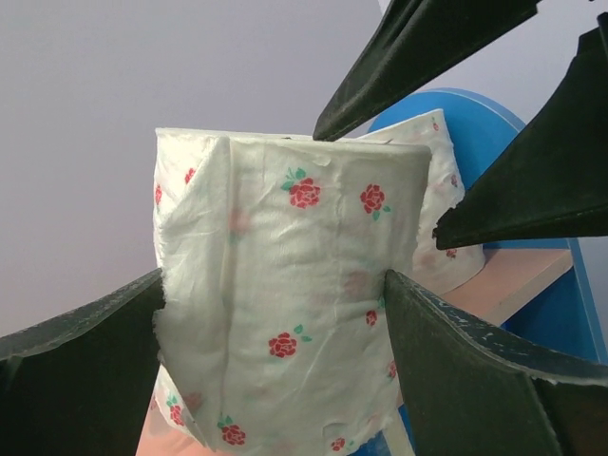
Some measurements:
The gripper needs to line up with the rose-printed paper towel roll @ (293, 286); what side-to-side move does that take?
Right 5 millimetres.
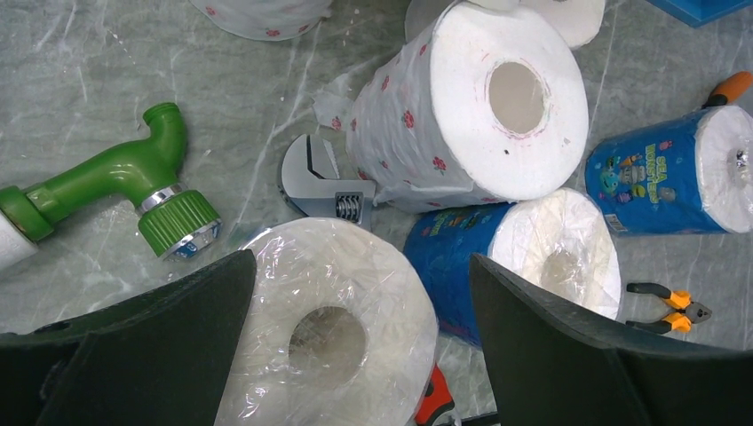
The gripper needs to line up with the green pipe fitting @ (115, 177); what side-to-side move does that take?
Options: left 130 millimetres | right 130 millimetres
left 130 millimetres
